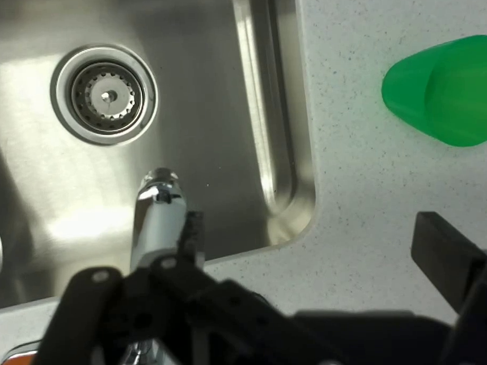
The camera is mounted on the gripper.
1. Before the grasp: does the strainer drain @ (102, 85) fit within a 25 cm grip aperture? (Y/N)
Y
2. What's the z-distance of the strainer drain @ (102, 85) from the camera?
46.9 cm
